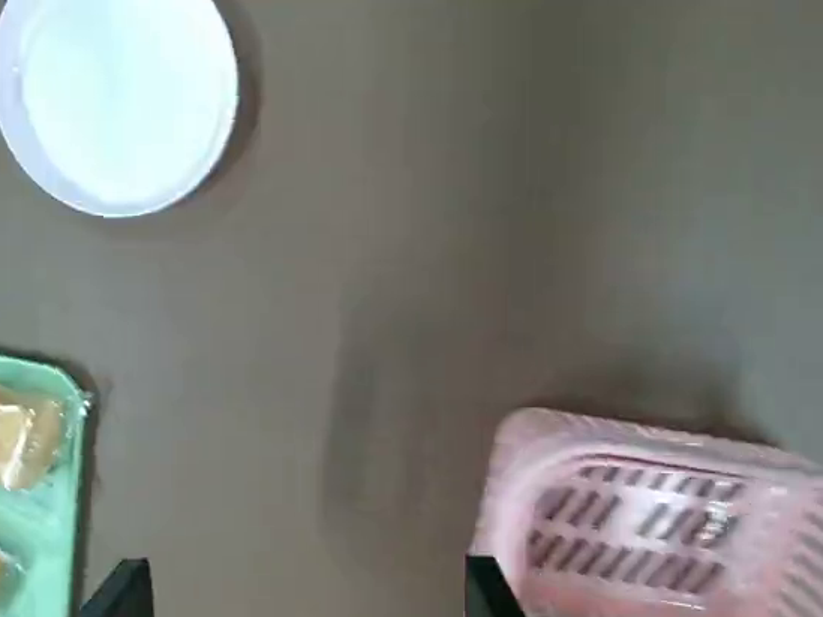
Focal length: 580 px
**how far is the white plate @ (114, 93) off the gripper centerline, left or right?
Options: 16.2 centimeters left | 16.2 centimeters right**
16.2 centimeters left

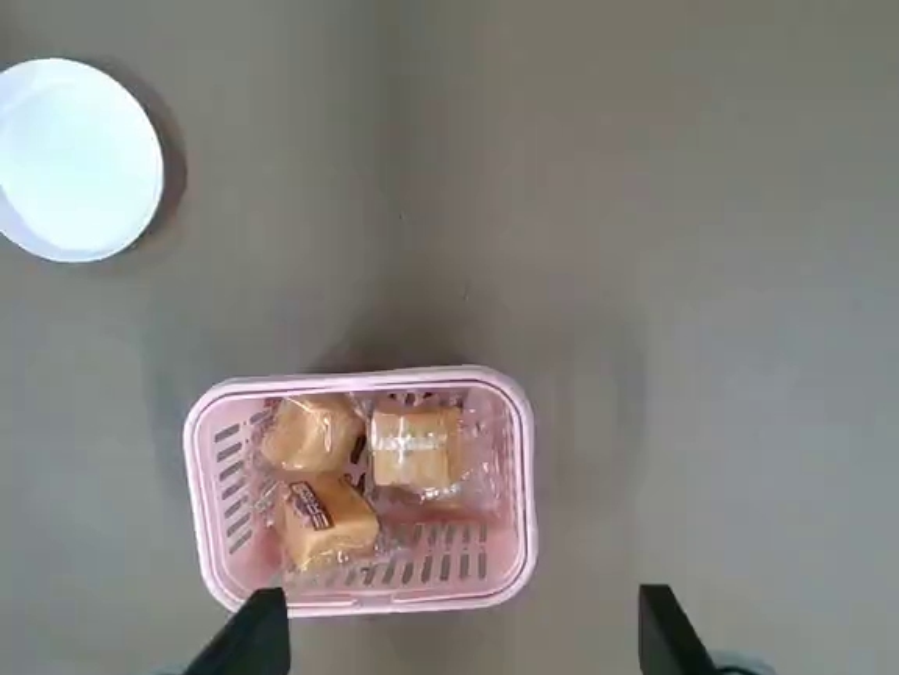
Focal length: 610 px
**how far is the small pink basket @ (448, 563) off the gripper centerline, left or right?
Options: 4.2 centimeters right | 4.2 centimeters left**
4.2 centimeters left

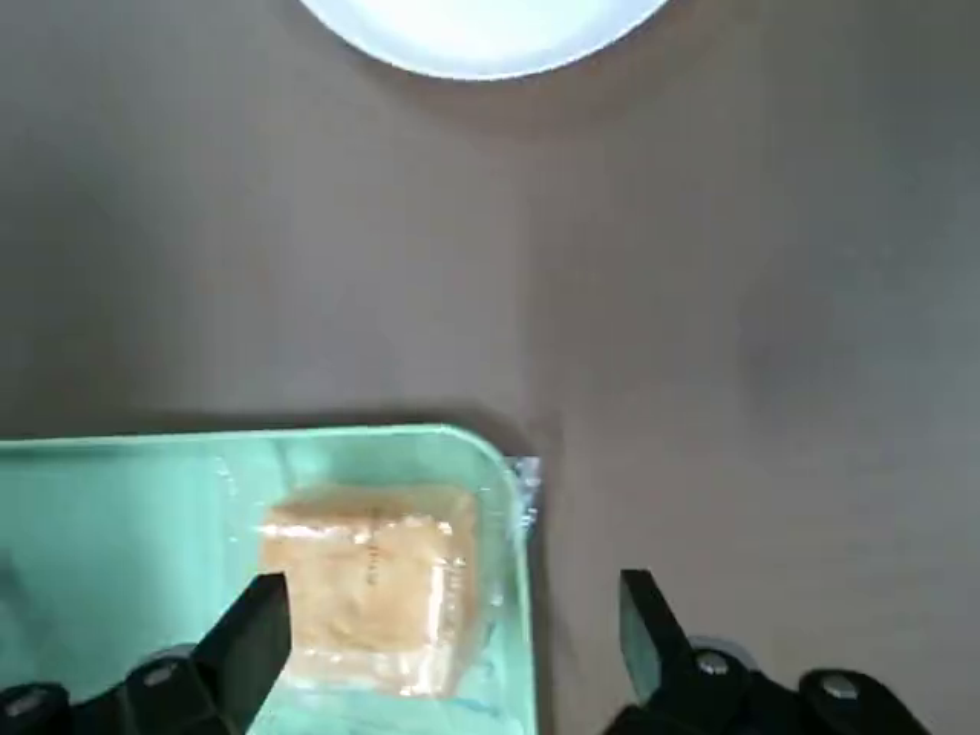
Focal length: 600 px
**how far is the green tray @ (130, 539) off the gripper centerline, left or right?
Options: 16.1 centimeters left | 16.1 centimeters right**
16.1 centimeters left

